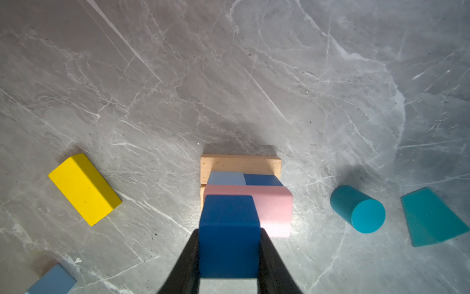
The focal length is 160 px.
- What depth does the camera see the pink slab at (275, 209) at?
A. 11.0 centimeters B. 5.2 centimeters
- A. 11.0 centimeters
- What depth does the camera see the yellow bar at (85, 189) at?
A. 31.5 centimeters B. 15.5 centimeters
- B. 15.5 centimeters
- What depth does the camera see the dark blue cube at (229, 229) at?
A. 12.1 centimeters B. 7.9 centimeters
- B. 7.9 centimeters
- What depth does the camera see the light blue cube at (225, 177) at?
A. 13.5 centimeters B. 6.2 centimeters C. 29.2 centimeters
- A. 13.5 centimeters
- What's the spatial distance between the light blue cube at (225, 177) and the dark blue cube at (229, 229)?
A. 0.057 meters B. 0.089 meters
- A. 0.057 meters
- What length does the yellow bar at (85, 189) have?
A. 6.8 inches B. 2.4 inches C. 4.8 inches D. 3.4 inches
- B. 2.4 inches
